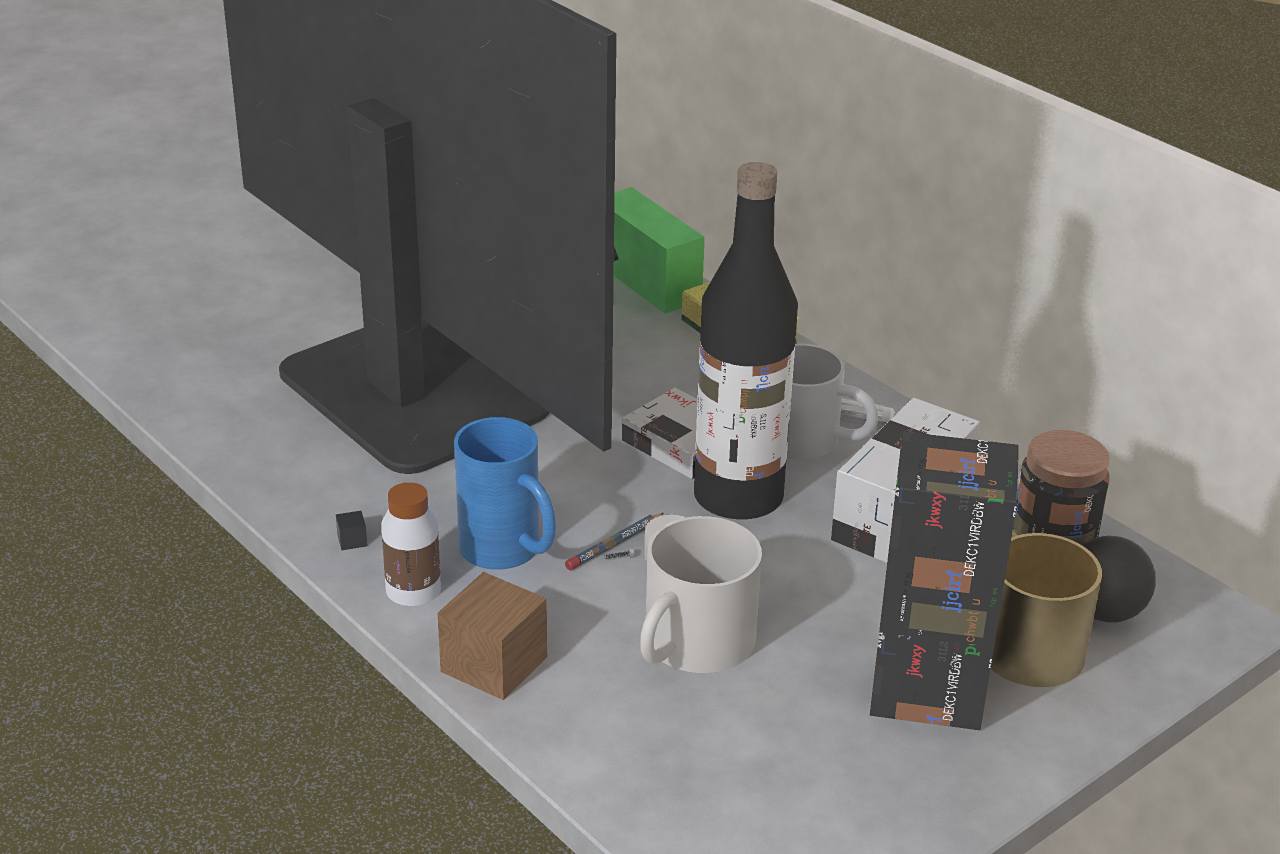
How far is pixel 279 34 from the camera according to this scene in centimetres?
169.3

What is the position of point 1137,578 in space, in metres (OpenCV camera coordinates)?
(0.375, 0.114, 1.451)

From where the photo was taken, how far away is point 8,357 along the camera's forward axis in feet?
10.957

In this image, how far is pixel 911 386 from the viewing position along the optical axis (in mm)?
2272

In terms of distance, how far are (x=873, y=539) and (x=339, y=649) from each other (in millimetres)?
1349

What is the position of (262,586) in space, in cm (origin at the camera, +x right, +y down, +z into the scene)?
(-55.6, 23.5, 283.6)

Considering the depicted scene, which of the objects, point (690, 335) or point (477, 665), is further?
point (690, 335)

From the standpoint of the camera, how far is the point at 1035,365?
2.102 metres

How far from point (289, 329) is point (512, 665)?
556 millimetres

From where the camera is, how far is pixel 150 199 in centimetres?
203.7

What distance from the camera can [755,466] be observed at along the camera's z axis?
1.563 metres

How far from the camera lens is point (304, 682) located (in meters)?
2.665

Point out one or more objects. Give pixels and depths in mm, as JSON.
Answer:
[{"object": "pencil", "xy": [609, 542], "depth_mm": 1550}, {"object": "jar", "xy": [1063, 486], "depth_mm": 1478}]

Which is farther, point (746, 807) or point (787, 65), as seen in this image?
point (787, 65)

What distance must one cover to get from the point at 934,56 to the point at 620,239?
428 mm

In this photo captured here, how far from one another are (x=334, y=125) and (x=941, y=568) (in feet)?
2.270

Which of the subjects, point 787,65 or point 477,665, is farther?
point 787,65

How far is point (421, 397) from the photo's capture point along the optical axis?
1.711 metres
